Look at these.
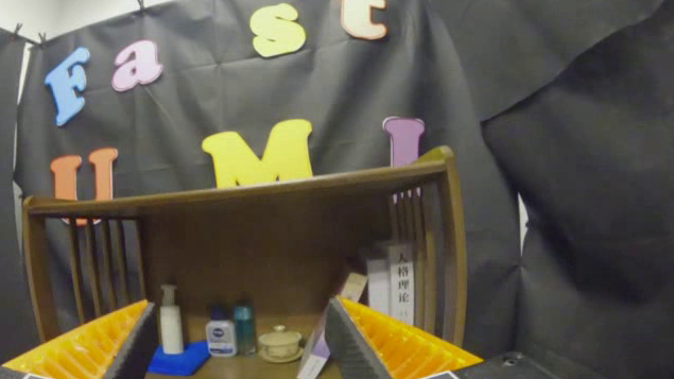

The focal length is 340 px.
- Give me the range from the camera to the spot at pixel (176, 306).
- 62.8 centimetres
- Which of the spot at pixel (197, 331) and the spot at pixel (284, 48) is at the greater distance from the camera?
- the spot at pixel (284, 48)
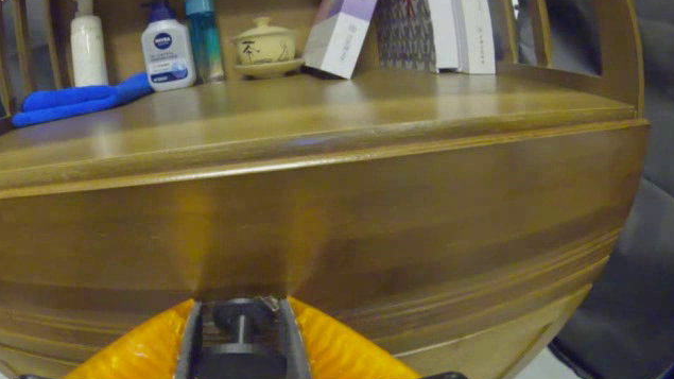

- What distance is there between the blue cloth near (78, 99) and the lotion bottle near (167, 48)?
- 14.1 centimetres
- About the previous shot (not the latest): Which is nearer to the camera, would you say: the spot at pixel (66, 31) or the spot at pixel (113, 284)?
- the spot at pixel (113, 284)
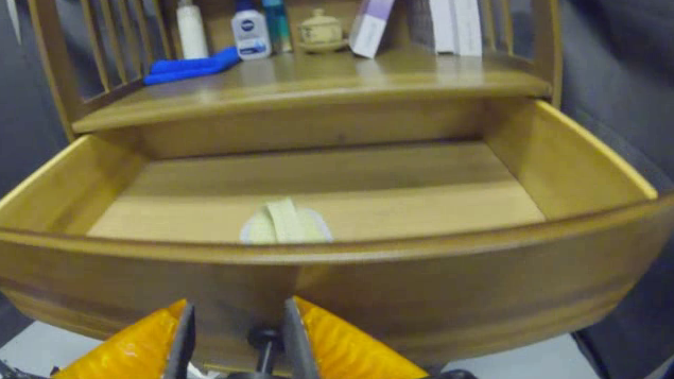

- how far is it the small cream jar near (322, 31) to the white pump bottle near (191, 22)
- 24.3 centimetres
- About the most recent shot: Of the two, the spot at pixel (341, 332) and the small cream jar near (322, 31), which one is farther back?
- the small cream jar near (322, 31)
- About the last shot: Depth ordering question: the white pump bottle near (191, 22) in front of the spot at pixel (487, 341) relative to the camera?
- no
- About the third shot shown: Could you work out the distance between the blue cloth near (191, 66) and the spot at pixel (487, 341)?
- 55.5 centimetres
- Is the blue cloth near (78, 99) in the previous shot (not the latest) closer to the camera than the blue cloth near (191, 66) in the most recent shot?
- yes
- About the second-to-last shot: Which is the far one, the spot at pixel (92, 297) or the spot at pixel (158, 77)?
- the spot at pixel (158, 77)
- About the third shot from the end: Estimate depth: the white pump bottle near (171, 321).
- 60.5 centimetres
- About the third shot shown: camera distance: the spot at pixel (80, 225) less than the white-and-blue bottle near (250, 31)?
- yes
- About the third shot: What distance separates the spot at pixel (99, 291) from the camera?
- 15.0 centimetres
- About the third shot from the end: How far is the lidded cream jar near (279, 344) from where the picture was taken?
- 58.7 centimetres
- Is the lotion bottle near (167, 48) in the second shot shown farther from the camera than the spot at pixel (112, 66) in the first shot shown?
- no
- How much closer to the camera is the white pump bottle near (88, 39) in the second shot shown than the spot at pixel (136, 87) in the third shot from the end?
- 71.8 centimetres
